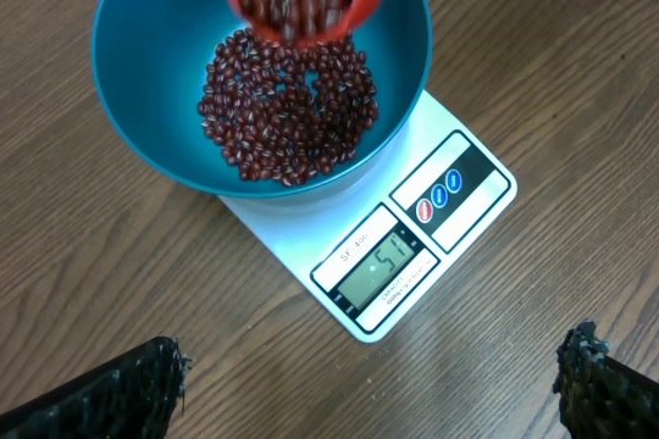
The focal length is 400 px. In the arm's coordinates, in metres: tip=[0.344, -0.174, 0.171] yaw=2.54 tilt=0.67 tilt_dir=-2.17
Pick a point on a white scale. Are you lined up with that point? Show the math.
White scale: pixel (371, 233)
Spot straight below the gripper: (372, 326)
Gap right in the image ≈ -0.002 m
Gap up in the image ≈ 0.059 m
Image right, in the arm's axes = (cos(yaw), sin(yaw)) = (cos(2.54), sin(2.54)) = (-0.824, 0.566)
Image up, in the arm's axes = (-sin(yaw), cos(yaw)) = (-0.566, -0.824)
Move = gap right * image right + gap up * image up = -0.002 * (-0.824, 0.566) + 0.059 * (-0.566, -0.824) = (-0.032, -0.050) m
New position = tip + move = (0.344, -0.174) + (-0.032, -0.050) = (0.312, -0.224) m
Length of the move = sqrt((-0.032)^2 + (-0.050)^2) = 0.059 m
Lined up (within 0.02 m)? 0.059 >= 0.02, so no
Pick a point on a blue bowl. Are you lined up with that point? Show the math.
Blue bowl: pixel (158, 37)
Spot straight below the gripper: (372, 326)
Gap right in the image ≈ -0.128 m
Gap up in the image ≈ 0.163 m
Image right, in the arm's axes = (cos(yaw), sin(yaw)) = (cos(2.54), sin(2.54)) = (-0.824, 0.566)
Image up, in the arm's axes = (-sin(yaw), cos(yaw)) = (-0.566, -0.824)
Move = gap right * image right + gap up * image up = -0.128 * (-0.824, 0.566) + 0.163 * (-0.566, -0.824) = (0.013, -0.207) m
New position = tip + move = (0.344, -0.174) + (0.013, -0.207) = (0.357, -0.381) m
Length of the move = sqrt(0.013^2 + (-0.207)^2) = 0.207 m
Lined up (within 0.02 m)? 0.207 >= 0.02, so no
